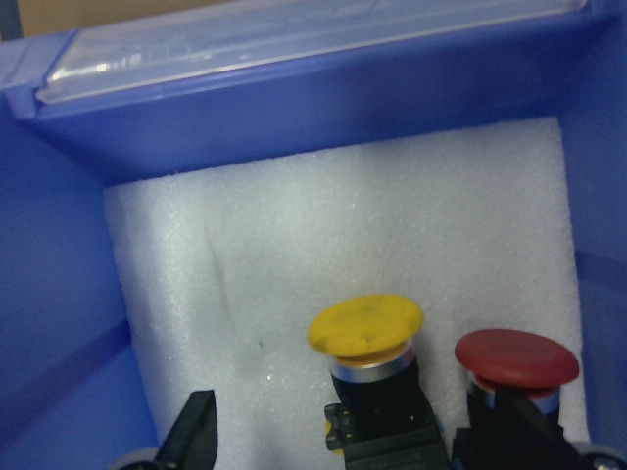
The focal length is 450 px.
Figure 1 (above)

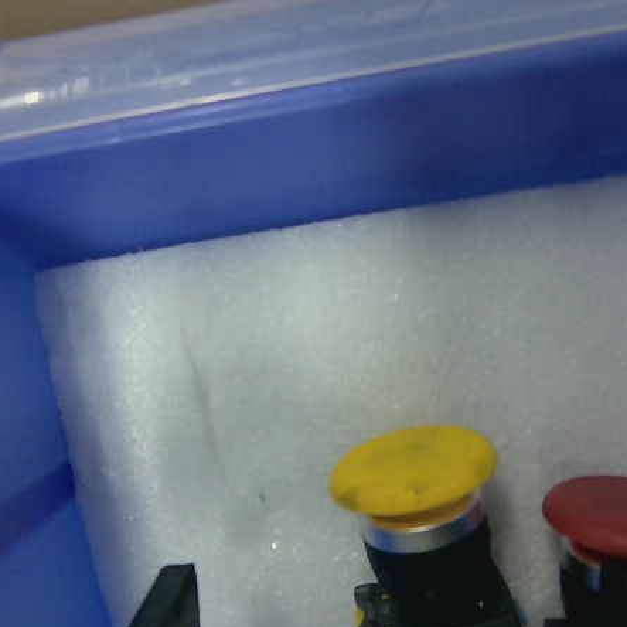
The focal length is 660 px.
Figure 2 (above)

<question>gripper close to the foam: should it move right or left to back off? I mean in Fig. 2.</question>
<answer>left</answer>
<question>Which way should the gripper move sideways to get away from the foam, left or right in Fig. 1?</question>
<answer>left</answer>
